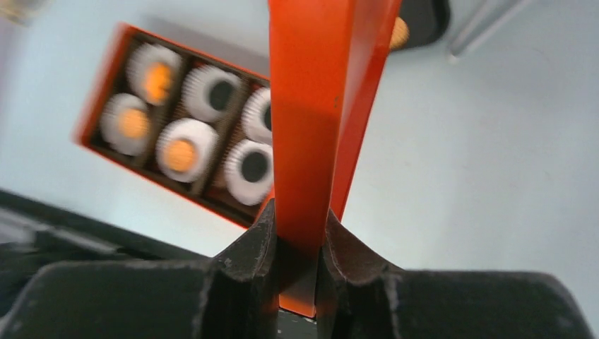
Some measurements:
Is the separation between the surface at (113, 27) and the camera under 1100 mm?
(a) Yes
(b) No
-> a
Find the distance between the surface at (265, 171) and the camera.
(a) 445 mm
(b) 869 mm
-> a
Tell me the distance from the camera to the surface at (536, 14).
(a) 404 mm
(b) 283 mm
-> a
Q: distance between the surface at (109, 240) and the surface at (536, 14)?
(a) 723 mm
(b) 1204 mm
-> a
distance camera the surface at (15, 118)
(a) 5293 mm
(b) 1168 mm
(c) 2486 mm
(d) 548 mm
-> d
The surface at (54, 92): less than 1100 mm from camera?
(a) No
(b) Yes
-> b
